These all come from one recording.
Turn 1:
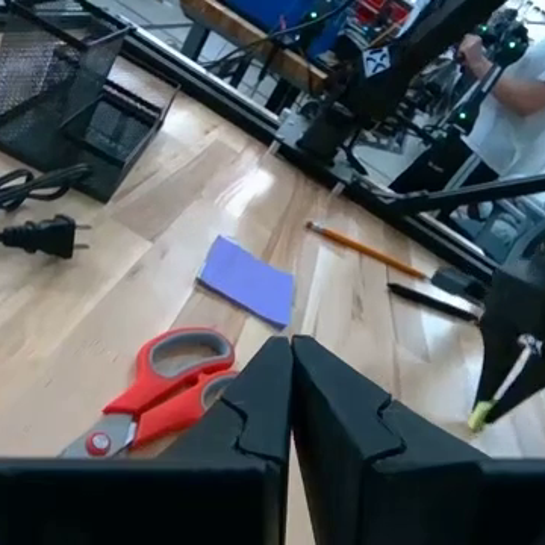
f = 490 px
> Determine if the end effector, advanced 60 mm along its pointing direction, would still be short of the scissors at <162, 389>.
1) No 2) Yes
2)
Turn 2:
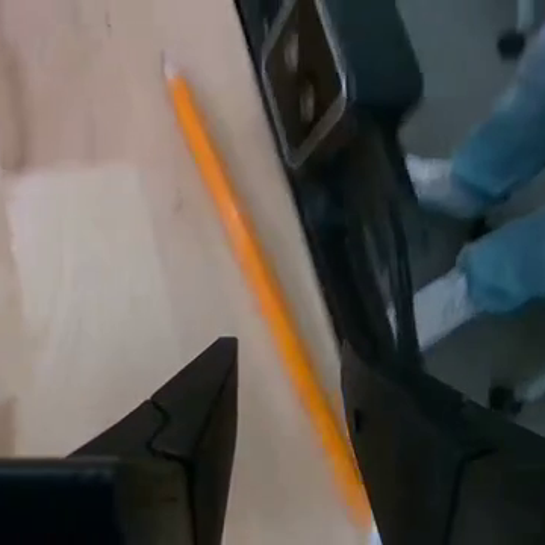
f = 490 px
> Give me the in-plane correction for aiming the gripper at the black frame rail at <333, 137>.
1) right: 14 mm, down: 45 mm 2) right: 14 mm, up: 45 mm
2)
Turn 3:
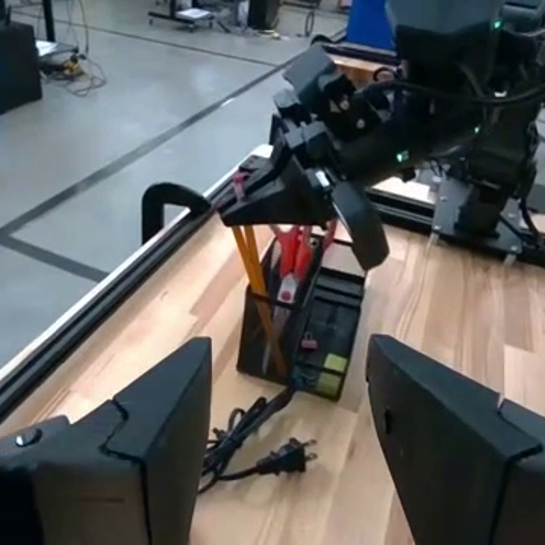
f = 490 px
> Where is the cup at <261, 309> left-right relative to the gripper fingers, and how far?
Left: 4 mm.
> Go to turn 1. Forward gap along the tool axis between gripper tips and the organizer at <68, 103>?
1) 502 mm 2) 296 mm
2)
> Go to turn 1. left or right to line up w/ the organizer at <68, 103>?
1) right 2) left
2)
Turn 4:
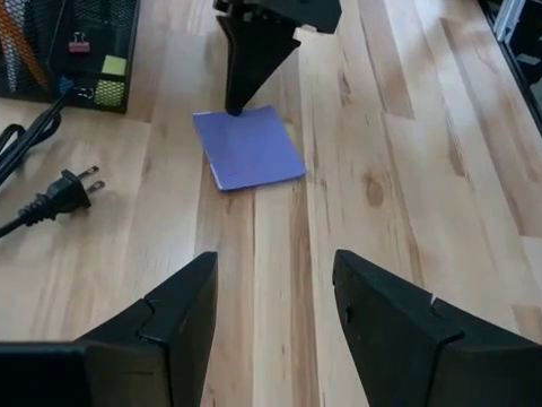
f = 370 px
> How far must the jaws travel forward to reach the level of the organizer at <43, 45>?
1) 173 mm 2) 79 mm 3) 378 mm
1)
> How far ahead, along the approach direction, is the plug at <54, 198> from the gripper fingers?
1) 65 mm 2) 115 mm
2)
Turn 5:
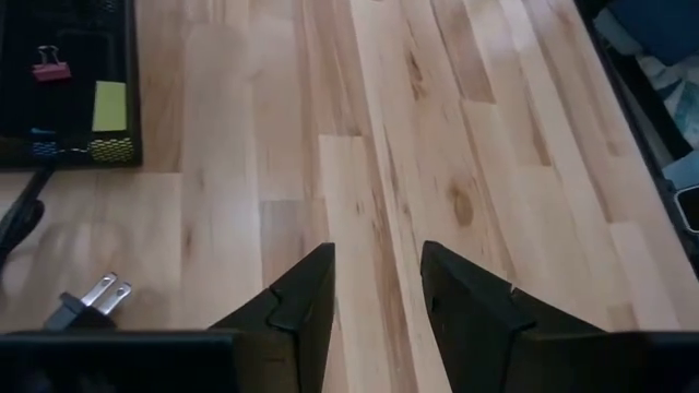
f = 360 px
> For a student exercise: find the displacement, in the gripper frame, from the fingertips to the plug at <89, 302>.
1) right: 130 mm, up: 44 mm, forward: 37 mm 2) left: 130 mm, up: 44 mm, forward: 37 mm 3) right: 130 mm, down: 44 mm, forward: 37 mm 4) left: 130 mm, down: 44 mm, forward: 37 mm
4)
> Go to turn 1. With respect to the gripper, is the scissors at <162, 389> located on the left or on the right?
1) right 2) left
2)
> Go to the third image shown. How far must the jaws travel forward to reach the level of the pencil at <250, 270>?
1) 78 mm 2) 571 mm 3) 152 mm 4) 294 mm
4)
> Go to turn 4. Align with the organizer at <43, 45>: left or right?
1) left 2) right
1)
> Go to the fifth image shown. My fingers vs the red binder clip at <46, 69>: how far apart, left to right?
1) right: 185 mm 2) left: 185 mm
2)
